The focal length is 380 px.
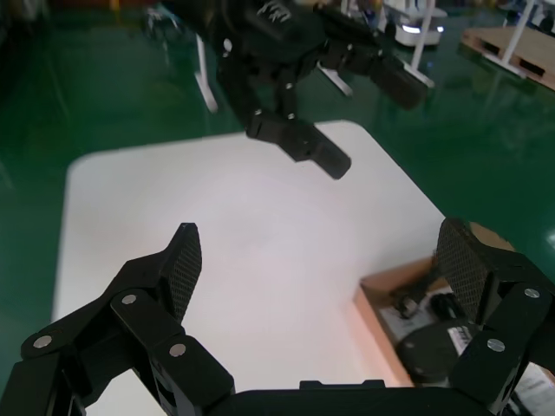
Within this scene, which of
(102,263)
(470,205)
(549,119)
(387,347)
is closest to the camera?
(387,347)

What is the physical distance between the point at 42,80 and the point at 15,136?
0.704 meters

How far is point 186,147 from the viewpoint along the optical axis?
74.3 centimetres

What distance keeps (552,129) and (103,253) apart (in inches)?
114.15

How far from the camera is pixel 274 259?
55.1 centimetres

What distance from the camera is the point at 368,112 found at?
2.497 m

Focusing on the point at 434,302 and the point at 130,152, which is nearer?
the point at 434,302

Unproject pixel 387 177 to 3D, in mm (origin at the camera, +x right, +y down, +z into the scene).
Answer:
(210, -59, 714)

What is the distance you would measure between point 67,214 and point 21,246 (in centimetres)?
111.7

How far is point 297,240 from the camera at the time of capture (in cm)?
58.0

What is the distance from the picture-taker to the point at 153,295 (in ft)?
0.351

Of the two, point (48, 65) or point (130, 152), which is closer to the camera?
point (130, 152)

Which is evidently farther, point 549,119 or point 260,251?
point 549,119

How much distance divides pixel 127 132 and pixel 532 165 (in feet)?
7.637

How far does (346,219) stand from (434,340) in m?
0.248

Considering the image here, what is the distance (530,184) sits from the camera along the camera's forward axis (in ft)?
6.554

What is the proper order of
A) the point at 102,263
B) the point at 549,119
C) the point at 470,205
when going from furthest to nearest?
the point at 549,119 → the point at 470,205 → the point at 102,263

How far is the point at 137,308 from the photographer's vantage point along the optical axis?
0.313 ft

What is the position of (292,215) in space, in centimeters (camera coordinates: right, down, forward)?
(2.6, 1.2, 62.1)

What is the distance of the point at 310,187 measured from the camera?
67.7 centimetres

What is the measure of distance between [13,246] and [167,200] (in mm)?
1199

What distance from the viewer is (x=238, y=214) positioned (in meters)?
0.618

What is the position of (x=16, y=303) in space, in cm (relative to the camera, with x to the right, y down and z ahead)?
(-87.8, 32.3, 129.9)
